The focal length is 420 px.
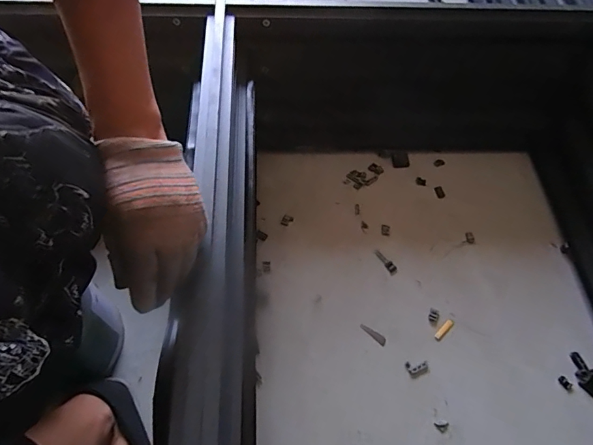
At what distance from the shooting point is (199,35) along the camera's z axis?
1.925ft

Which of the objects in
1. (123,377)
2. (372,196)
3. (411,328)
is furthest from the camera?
(372,196)

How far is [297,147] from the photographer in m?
0.740

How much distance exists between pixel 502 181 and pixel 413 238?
20.9 cm

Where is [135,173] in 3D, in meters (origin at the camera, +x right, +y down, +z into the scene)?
(-0.123, -0.037, 0.322)

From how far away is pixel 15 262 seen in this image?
0.245m

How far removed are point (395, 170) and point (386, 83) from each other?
14.8cm

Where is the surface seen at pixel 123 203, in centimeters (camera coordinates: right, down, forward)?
(-12.5, -1.4, 30.5)

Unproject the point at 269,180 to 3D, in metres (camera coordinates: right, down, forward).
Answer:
(-0.044, -0.071, 0.701)

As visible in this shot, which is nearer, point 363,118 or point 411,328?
point 411,328

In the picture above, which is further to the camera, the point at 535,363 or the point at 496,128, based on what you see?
the point at 496,128

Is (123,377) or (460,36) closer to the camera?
(123,377)

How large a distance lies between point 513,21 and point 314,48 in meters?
0.288

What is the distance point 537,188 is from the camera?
0.721 m

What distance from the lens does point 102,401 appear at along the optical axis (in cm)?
45.4

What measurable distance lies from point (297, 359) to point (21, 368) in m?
0.375

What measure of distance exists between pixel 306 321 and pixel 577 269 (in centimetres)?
44.6

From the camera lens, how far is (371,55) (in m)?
0.626

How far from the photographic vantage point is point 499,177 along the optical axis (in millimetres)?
729

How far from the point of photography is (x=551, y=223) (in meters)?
0.700

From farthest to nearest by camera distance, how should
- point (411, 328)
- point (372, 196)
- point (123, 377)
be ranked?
point (372, 196)
point (411, 328)
point (123, 377)

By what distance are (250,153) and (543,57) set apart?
1.502 ft

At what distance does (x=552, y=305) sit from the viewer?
62.5 centimetres
